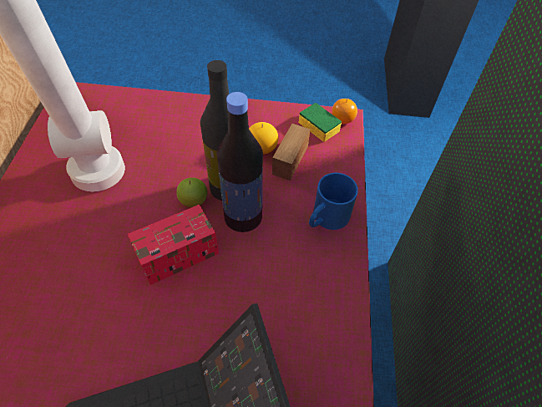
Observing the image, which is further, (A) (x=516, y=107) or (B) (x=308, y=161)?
(B) (x=308, y=161)

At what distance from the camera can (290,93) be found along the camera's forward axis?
2.263m

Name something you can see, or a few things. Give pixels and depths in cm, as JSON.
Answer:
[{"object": "sponge", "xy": [320, 122], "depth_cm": 99.6}, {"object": "box", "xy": [174, 243], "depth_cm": 75.3}, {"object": "bottle", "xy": [240, 169], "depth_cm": 70.7}, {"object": "mug", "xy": [336, 193], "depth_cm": 88.8}]

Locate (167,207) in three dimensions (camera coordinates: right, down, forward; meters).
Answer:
(-0.207, 0.008, 0.889)

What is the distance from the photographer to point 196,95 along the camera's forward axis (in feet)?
3.568

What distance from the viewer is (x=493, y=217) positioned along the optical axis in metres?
0.848

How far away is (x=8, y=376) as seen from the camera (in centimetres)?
69.7

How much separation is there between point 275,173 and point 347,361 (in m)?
0.411

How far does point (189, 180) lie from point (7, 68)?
0.467 meters

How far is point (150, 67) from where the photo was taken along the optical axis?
92.62 inches

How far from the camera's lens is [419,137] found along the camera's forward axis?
2.099 metres

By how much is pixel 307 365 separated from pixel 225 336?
0.160m

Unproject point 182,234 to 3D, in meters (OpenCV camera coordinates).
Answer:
(-0.152, 0.053, 0.764)

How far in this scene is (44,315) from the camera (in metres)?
0.755

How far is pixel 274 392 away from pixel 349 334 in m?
0.244

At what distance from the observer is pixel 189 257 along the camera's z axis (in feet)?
2.584
